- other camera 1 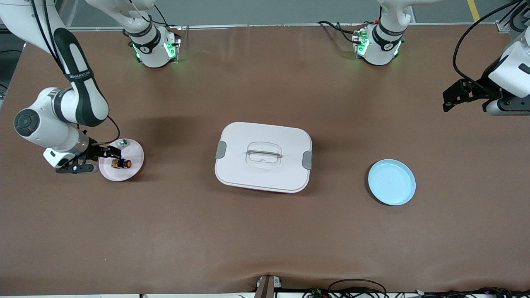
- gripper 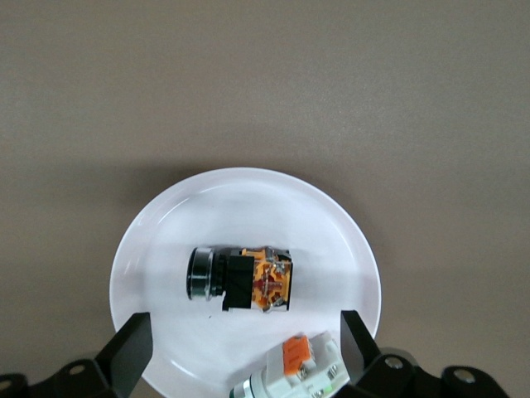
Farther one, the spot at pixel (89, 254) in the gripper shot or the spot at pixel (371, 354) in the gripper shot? the spot at pixel (89, 254) in the gripper shot
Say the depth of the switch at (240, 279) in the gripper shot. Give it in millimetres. 201 mm
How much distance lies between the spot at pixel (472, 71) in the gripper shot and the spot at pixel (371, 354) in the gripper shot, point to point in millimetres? 194 mm
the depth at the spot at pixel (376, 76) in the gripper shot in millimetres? 209 mm
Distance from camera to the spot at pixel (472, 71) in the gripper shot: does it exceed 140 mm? yes
